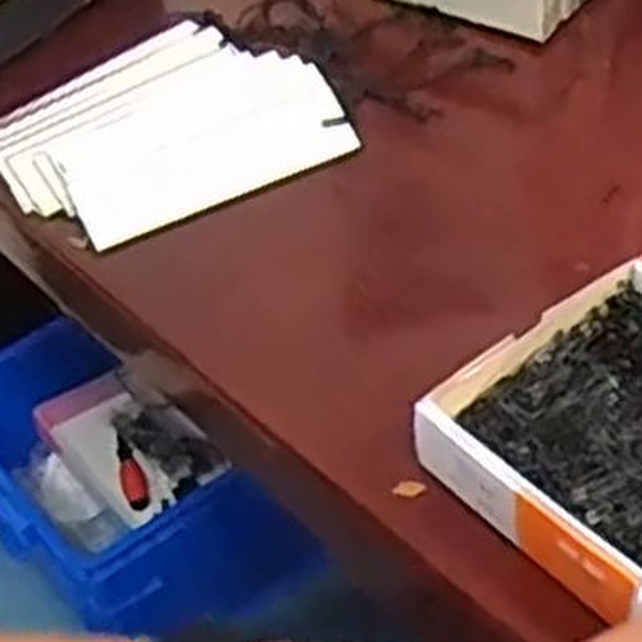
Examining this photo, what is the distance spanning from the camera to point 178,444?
120.4 cm

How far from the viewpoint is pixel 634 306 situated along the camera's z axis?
17.17 inches

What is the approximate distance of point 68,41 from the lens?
25.02 inches

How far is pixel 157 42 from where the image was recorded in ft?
1.990

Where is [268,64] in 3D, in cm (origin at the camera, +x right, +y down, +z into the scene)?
(-2.4, -11.8, 57.9)

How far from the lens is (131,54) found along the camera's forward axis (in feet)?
1.979

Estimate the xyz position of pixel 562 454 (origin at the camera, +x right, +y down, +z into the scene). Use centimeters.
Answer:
(7.9, 4.4, 39.8)

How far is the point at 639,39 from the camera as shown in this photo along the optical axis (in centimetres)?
68.3

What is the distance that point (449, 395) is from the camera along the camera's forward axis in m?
0.409

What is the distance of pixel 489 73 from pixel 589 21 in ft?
0.263

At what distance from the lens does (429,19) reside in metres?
0.628

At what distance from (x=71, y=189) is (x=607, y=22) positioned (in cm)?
30.8

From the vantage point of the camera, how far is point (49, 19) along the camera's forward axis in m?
0.642

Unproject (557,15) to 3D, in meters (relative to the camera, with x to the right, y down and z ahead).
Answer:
(0.114, -0.147, 0.597)

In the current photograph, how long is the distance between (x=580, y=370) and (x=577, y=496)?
0.052 m
